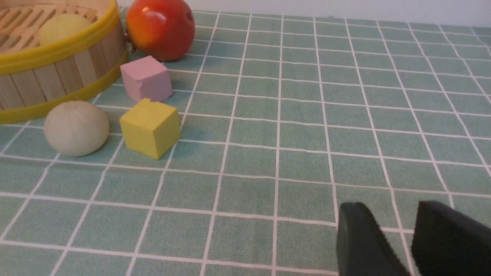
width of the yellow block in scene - 53 millimeters.
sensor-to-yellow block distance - 290 millimeters.
